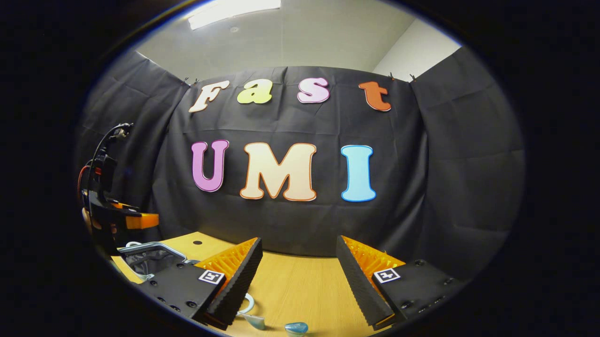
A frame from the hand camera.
Q1. What depth would a depth sensor at the camera report for the surface at <268, 116>, in m? Just the number.
A1. 0.763

Q2. What depth would a depth sensor at the camera report for the surface at <336, 198>, in m? Just the number.
A2. 0.685

Q3. What depth would a depth sensor at the camera report for the surface at <361, 188>, in m? Just the number.
A3. 0.685

Q4. What depth would a depth sensor at the camera report for the surface at <338, 195>, in m? Just the number.
A4. 0.687

Q5. What depth would a depth sensor at the camera report for the surface at <394, 214>, in m? Just the number.
A5. 0.662

Q6. What depth would a depth sensor at the camera report for the surface at <187, 193>, in m? Just the number.
A6. 0.700

Q7. I'm checking: the surface at <398, 135> further than 1 metre from the camera?
A7. Nope

